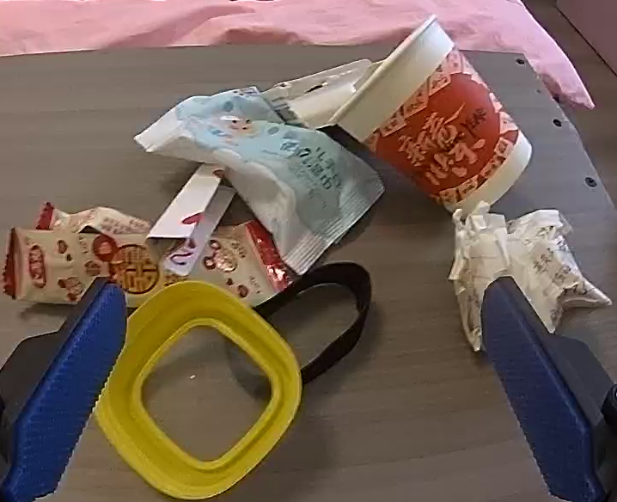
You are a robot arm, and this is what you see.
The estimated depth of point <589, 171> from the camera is 29.6 cm.
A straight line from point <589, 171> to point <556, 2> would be 177.9 cm long.
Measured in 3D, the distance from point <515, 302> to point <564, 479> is 4.1 cm.
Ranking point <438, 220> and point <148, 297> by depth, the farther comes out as point <438, 220>.
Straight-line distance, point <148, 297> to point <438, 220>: 14.7 cm.
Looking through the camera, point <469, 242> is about 21.5 cm away.
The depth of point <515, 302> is 10.3 cm.
